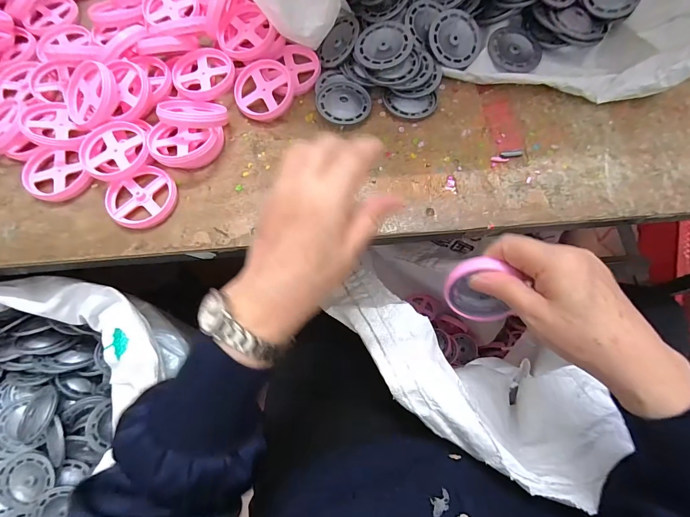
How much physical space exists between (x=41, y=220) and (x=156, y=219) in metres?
0.117

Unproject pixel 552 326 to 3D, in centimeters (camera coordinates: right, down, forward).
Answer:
(14.2, 4.7, 23.3)

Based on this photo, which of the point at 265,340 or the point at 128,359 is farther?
the point at 128,359

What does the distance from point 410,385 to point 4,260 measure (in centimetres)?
39.9

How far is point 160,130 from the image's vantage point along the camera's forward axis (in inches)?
13.38

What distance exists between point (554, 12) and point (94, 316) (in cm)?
58.1

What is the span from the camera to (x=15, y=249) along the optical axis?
0.319 meters

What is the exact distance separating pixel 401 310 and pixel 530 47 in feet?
1.049

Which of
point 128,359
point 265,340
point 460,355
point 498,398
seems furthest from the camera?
point 460,355

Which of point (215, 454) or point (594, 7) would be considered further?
point (594, 7)

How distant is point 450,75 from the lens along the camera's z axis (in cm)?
36.7

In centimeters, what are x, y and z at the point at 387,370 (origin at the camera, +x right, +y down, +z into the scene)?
(4.2, 11.1, 33.6)

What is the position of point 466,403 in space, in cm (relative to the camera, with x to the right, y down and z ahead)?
(10.8, 12.9, 30.1)

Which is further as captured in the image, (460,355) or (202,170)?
(460,355)

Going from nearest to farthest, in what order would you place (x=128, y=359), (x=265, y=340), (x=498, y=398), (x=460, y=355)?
(x=265, y=340)
(x=128, y=359)
(x=498, y=398)
(x=460, y=355)

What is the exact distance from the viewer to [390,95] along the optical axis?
0.362m

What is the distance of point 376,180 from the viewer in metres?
0.334

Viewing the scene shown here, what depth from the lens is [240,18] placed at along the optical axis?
0.381 m

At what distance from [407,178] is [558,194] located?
143 millimetres

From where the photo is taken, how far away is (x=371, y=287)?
16.27 inches

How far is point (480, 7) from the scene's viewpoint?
0.388 metres

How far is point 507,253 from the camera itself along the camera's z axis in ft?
0.858

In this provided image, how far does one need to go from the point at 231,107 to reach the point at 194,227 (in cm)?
14.3
